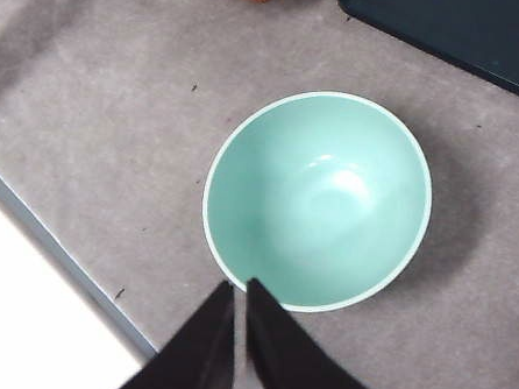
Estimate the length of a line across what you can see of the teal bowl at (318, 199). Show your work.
Physical span ≈ 10.7 cm
Edge pixels: (216, 157), (419, 244)
Apparent span = √((419 - 216)² + (244 - 157)²) = 221 px
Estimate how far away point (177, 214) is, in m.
0.358
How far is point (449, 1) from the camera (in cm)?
34.0
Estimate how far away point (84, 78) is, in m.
0.436
